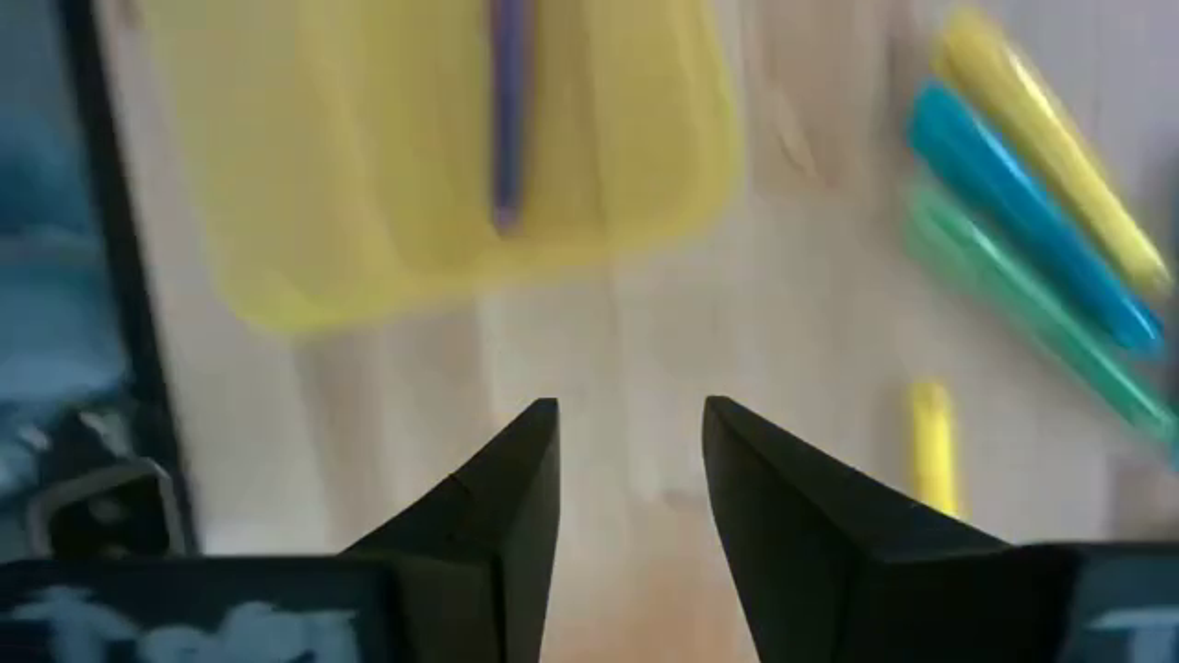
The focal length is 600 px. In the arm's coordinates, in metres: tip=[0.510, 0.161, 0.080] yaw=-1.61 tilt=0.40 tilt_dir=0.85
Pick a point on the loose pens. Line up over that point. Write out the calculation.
Loose pens: at (1032, 277)
Spot straight below the gripper: (702, 361)
Error right in the picture: about 0.084 m
Error up in the picture: about 0.026 m
Picture right, in the arm's axes = (cos(yaw), sin(yaw)) = (cos(-1.61), sin(-1.61)) = (-0.039, -0.999)
Picture up, in the arm's axes = (-sin(yaw), cos(yaw)) = (0.999, -0.039)
Move = error right * picture right + error up * picture up = 0.084 * (-0.039, -0.999) + 0.026 * (0.999, -0.039) = (0.023, -0.085) m
Goal = tip + move = (0.510, 0.161) + (0.023, -0.085) = (0.533, 0.076) m
Distance to move = sqrt(0.023^2 + (-0.085)^2) = 0.088 m
Lined up to begin with (within 0.02 m)? 0.088 >= 0.02, so no
